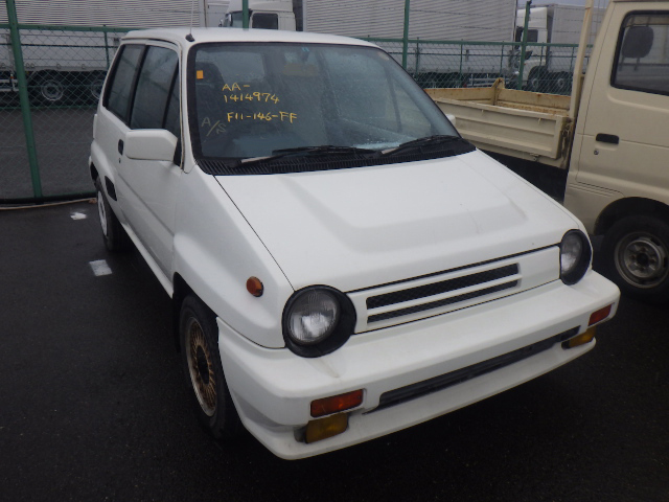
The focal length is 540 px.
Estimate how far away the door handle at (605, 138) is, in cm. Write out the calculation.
Endpoints: (595, 136), (619, 140)
Real size ≈ 14.4 cm
Size in the image = √((619 − 595)² + (140 − 136)²) = 24 px
Depth = focal length × real size / size in the image = 540 × 14.4 / 24 = 324.0 cm
